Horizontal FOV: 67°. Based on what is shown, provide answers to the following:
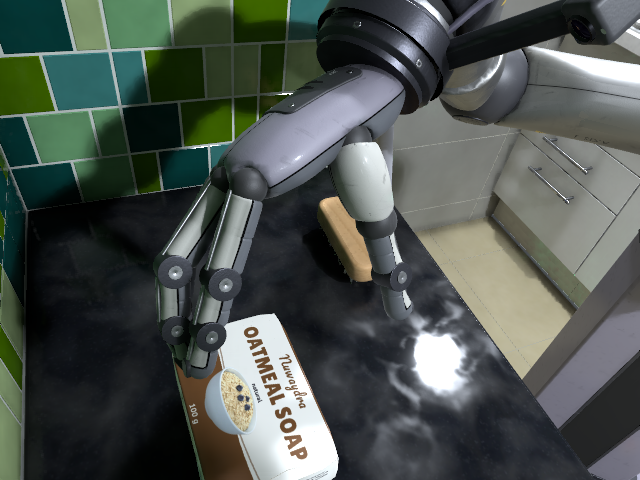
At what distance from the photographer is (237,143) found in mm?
197

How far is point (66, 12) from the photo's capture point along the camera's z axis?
0.353m

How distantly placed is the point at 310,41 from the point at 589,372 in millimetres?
775

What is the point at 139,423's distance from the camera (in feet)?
1.066

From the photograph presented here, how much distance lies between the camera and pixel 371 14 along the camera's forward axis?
7.85 inches

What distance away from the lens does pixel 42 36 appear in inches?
14.07

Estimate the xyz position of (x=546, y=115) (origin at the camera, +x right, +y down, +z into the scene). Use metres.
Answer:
(0.218, -0.120, 0.468)

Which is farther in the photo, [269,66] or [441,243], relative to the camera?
[441,243]

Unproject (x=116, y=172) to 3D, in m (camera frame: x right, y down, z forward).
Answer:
(-0.192, -0.064, 0.458)

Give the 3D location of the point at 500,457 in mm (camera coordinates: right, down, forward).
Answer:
(125, 151, 337)

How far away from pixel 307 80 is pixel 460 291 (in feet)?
4.645

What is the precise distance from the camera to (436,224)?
1961mm

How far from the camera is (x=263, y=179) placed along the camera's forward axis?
0.183m

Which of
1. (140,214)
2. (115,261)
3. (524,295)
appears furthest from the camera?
(524,295)

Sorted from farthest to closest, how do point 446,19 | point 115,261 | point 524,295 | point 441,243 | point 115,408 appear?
point 441,243
point 524,295
point 115,261
point 115,408
point 446,19

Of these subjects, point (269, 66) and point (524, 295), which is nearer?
point (269, 66)

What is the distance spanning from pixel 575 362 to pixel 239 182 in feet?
2.880

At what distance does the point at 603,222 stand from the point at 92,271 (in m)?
1.533

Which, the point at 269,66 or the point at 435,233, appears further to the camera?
the point at 435,233

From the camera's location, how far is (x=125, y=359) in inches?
14.04

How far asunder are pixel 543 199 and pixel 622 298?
1.036 m

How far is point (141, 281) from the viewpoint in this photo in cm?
40.9

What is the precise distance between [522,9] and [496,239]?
2.906ft
